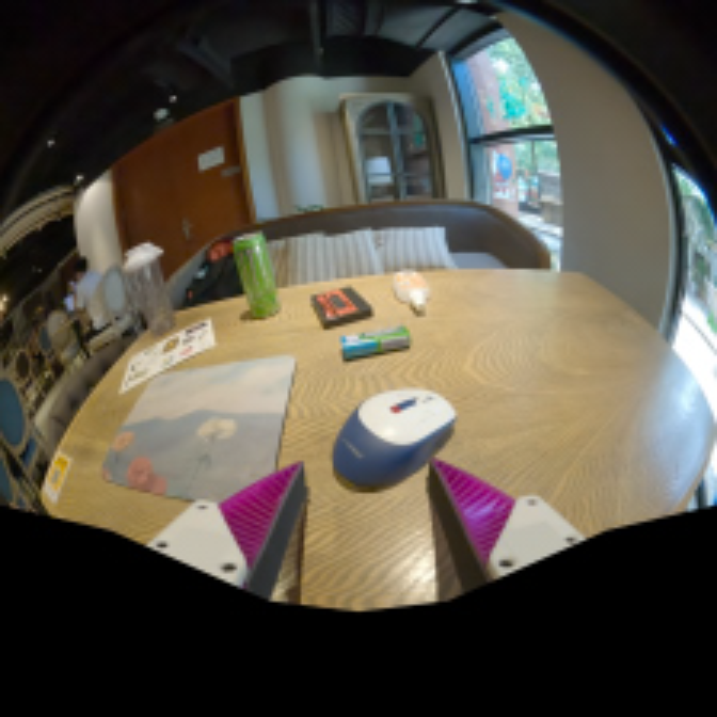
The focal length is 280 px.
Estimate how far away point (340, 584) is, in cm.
13.6
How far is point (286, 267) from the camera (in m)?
1.256
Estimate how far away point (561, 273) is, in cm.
54.5
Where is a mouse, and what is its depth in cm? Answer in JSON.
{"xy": [388, 436], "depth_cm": 19.8}
